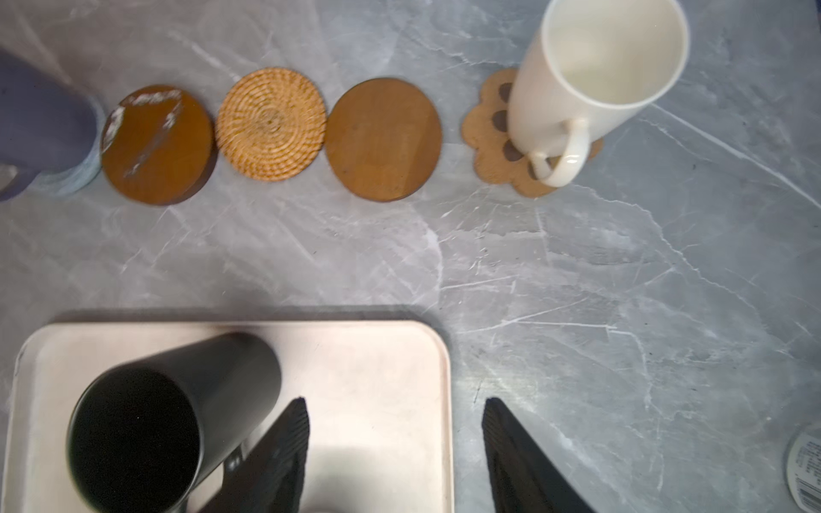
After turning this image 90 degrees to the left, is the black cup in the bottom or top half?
Bottom.

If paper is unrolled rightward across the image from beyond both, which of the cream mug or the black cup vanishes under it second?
The cream mug.

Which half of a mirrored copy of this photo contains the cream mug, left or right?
Left.

